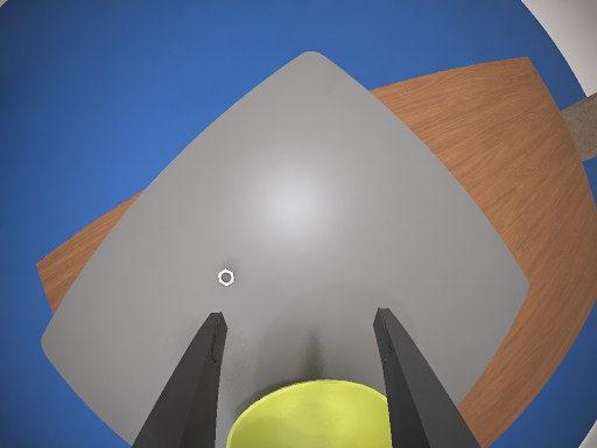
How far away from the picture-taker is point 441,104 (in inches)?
10.92

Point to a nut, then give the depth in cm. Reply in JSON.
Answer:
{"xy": [222, 280], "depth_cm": 21.7}

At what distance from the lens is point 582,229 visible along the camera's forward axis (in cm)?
30.6

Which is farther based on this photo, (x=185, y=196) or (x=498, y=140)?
(x=498, y=140)

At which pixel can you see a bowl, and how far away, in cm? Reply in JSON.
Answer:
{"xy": [315, 418], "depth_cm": 21.3}

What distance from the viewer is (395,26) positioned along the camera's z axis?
1.257 metres

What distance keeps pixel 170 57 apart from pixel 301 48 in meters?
0.670

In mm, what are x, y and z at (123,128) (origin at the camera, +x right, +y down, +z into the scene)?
(-812, -440, 990)

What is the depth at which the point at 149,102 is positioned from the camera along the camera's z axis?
3.344 ft

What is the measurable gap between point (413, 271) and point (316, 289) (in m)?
0.100

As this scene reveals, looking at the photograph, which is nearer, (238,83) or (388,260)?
(388,260)

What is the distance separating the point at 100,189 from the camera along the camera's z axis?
0.948 meters

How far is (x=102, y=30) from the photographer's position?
1.026 m

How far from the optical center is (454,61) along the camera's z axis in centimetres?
128.6

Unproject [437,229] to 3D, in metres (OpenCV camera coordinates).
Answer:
(0.147, 0.006, 0.255)

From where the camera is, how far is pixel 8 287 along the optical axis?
0.800m

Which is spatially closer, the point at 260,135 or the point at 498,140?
the point at 260,135

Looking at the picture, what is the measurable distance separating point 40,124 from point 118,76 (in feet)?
1.891

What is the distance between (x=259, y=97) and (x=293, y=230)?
0.139 meters
